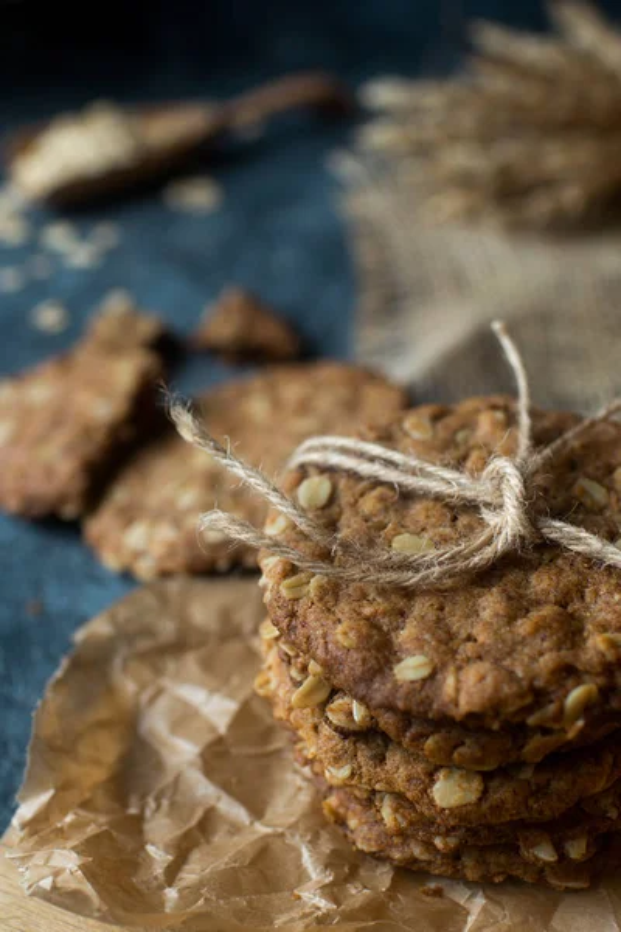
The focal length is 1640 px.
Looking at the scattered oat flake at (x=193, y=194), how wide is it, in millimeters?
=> 10 mm
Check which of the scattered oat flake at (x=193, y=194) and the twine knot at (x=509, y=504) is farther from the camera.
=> The scattered oat flake
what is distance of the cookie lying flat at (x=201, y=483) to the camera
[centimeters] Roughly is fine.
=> 32 cm
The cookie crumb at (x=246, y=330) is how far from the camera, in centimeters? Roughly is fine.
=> 37 cm
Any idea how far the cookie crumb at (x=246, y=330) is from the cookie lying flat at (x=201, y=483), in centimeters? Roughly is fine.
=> 6 cm
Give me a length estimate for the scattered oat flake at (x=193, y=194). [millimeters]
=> 16 mm
